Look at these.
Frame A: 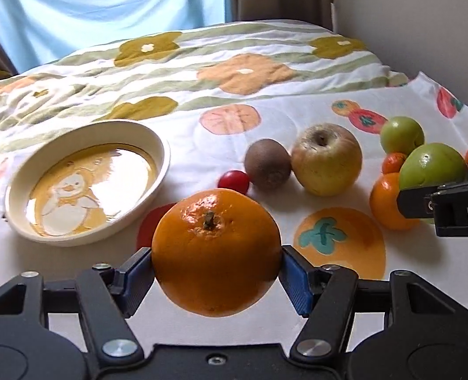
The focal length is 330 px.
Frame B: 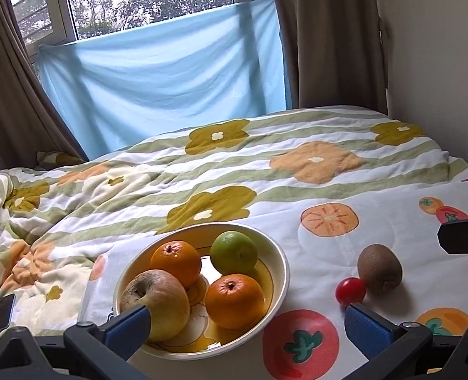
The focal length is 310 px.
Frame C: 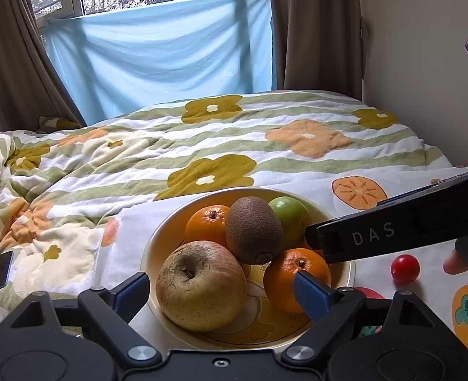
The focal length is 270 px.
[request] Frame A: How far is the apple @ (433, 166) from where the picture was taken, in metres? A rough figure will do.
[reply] roughly 0.17 m
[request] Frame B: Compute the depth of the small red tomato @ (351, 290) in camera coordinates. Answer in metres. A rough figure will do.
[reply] roughly 0.29 m
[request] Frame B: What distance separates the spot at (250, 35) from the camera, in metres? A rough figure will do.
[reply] roughly 1.50 m
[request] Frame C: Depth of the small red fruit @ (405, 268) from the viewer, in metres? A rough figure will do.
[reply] roughly 0.22 m
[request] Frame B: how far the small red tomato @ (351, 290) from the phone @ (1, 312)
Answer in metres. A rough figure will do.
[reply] roughly 0.85 m
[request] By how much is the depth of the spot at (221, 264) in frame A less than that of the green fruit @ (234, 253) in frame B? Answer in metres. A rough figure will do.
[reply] 0.21 m
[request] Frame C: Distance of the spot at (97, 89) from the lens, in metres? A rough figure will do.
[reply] roughly 1.36 m
